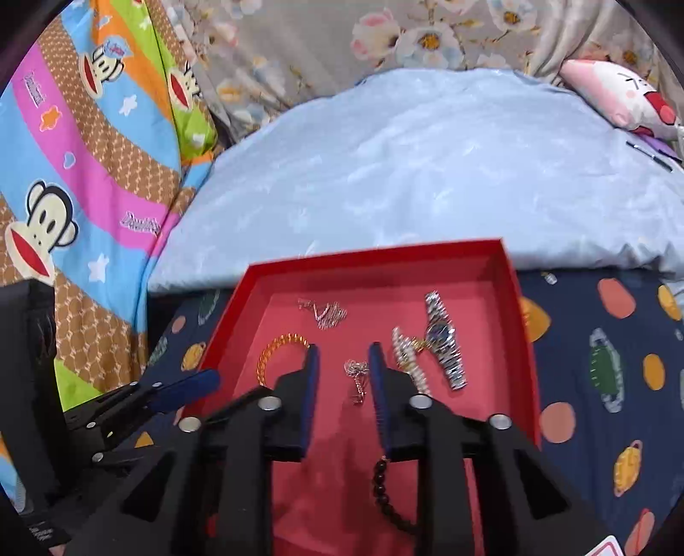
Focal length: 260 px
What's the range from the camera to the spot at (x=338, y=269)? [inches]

9.3 in

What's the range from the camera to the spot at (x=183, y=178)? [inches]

21.8 in

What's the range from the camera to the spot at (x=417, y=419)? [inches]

2.8 in

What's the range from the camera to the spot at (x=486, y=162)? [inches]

11.0 in

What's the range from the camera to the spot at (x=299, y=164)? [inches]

17.2 in

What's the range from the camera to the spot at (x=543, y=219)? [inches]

7.6 in

